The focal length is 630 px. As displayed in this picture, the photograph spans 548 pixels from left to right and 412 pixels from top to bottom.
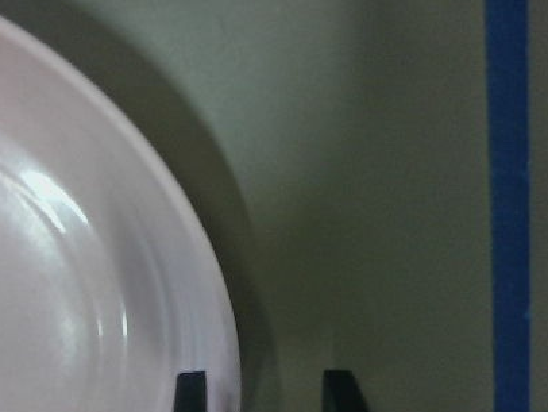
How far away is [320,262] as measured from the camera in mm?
172

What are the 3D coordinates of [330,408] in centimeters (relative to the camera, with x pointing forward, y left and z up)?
(14.7, -1.3, -4.6)

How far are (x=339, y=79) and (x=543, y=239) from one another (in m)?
0.070

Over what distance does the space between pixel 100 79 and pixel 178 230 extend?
43 mm

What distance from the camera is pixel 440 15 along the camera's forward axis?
0.499 feet

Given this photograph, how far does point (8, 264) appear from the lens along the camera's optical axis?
0.532 ft

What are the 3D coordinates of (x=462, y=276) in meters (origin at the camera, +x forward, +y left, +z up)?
(0.175, -0.050, -0.019)

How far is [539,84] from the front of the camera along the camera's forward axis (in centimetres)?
15.9

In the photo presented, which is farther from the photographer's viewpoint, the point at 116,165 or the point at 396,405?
the point at 396,405

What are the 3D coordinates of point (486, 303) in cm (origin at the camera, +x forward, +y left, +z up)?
(17.8, -5.8, -2.6)

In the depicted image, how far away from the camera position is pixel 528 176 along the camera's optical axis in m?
0.166

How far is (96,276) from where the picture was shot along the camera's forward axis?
0.527 ft

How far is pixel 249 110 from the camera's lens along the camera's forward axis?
15.7 centimetres

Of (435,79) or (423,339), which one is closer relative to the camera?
(435,79)

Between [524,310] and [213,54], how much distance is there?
0.109m

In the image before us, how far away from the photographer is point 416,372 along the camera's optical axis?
0.184 m

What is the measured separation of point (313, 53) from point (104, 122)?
5.4cm

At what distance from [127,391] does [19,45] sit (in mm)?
95

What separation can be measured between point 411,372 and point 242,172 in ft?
0.249

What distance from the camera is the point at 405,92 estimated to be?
0.158 m

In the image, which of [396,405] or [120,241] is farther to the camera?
[396,405]
